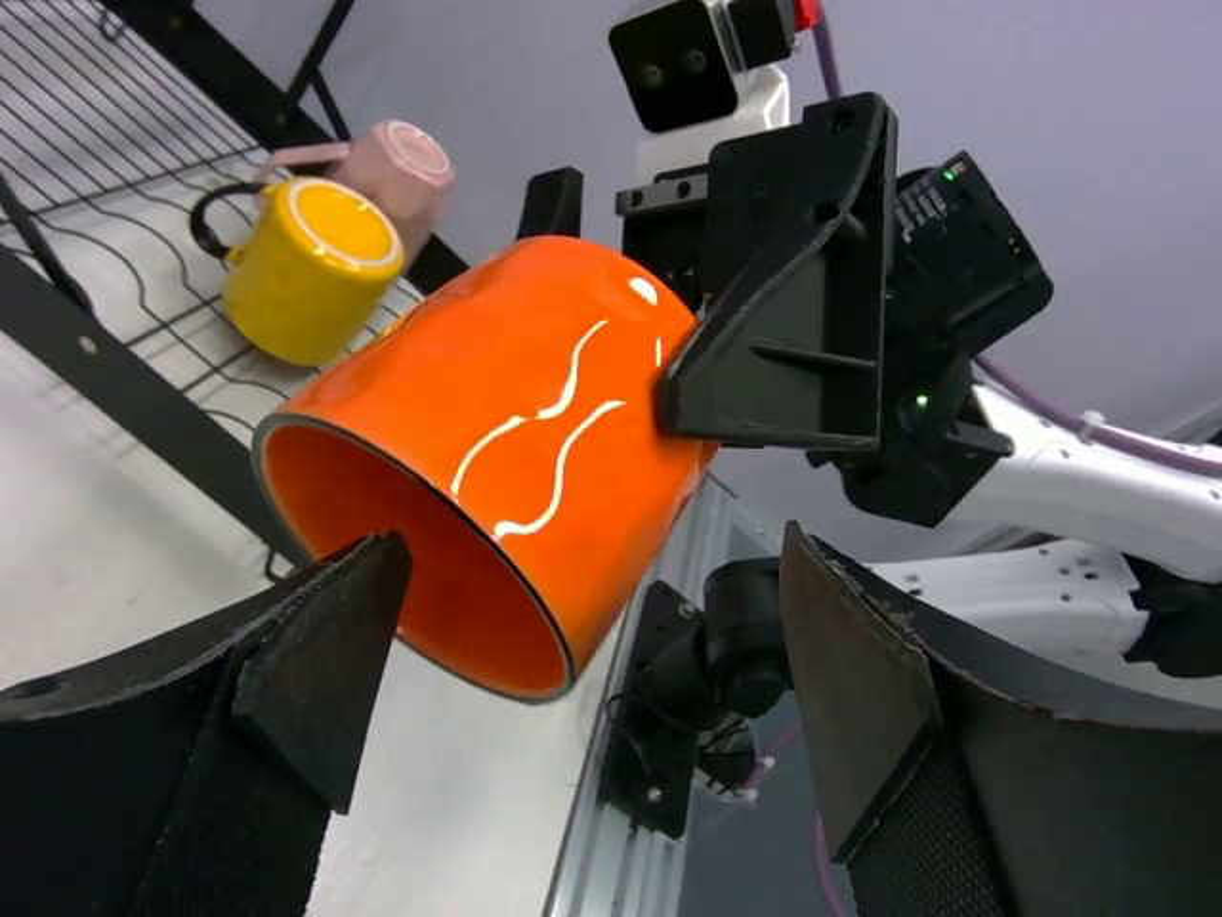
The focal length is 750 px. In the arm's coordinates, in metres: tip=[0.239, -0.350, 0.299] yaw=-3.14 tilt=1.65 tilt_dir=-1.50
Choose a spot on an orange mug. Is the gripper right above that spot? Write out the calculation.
Orange mug: at (489, 430)
Going straight down, the gripper lands at: (582, 587)
Offset right in the picture ≈ -0.031 m
Offset up in the picture ≈ 0.013 m
Picture right, in the arm's axes = (cos(yaw), sin(yaw)) = (cos(-3.14), sin(-3.14)) = (-1.000, -0.002)
Picture up, in the arm's axes = (-sin(yaw), cos(yaw)) = (0.002, -1.000)
Move = offset right × picture right + offset up × picture up = -0.031 × (-1.000, -0.002) + 0.013 × (0.002, -1.000) = (0.031, -0.013) m
Target = tip + move = (0.239, -0.350) + (0.031, -0.013) = (0.270, -0.363) m
Length of the move = √(0.031² + (-0.013)²) = 0.034 m
Lined up (within 0.02 m)? 0.034 ≥ 0.02, so no
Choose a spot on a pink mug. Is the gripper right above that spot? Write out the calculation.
Pink mug: at (392, 163)
Going straight down, the gripper lands at: (582, 587)
Offset right in the picture ≈ -0.070 m
Offset up in the picture ≈ 0.394 m
Picture right, in the arm's axes = (cos(yaw), sin(yaw)) = (cos(-3.14), sin(-3.14)) = (-1.000, -0.002)
Picture up, in the arm's axes = (-sin(yaw), cos(yaw)) = (0.002, -1.000)
Move = offset right × picture right + offset up × picture up = -0.070 × (-1.000, -0.002) + 0.394 × (0.002, -1.000) = (0.071, -0.394) m
Target = tip + move = (0.239, -0.350) + (0.071, -0.394) = (0.310, -0.744) m
Length of the move = √(0.071² + (-0.394)²) = 0.400 m
Lined up (within 0.02 m)? 0.400 ≥ 0.02, so no
